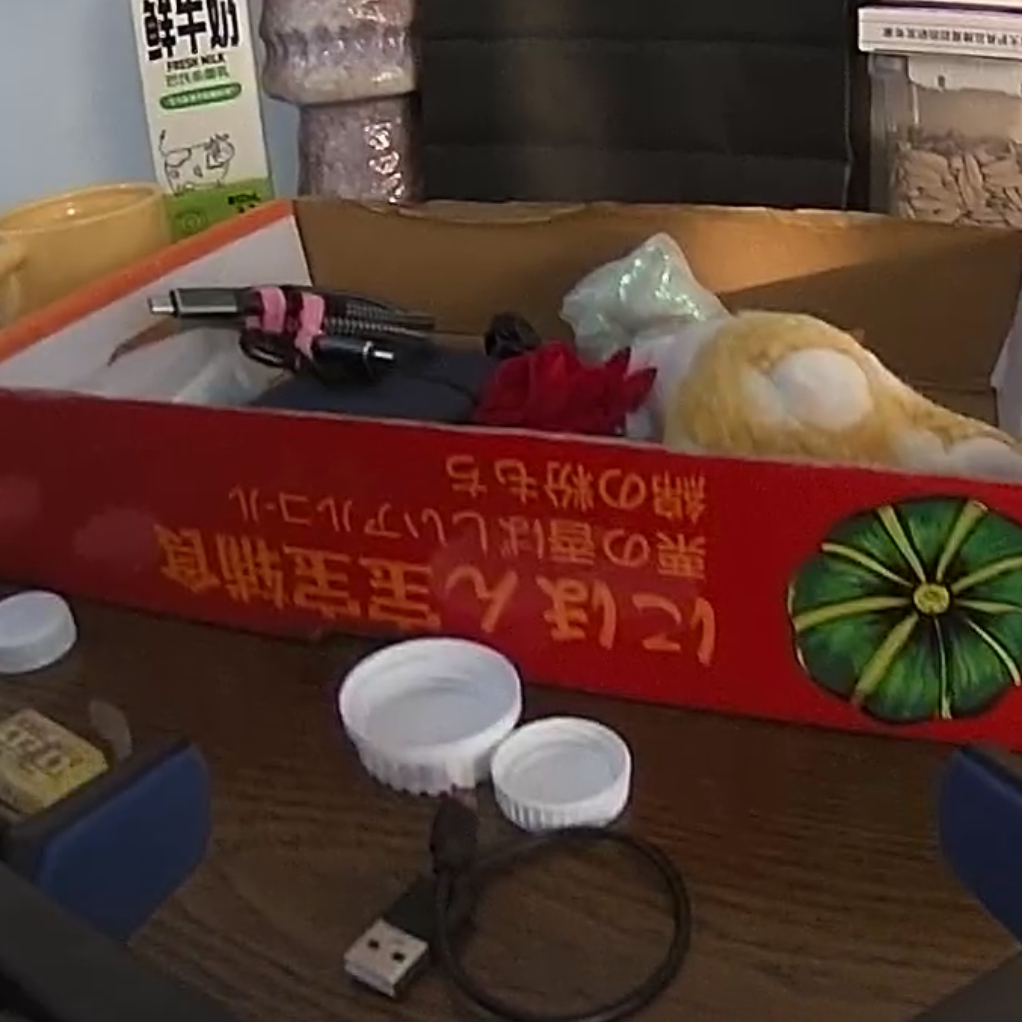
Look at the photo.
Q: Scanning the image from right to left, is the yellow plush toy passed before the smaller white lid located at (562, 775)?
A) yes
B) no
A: A
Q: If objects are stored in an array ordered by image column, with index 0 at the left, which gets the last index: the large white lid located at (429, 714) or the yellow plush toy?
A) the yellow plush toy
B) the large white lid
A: A
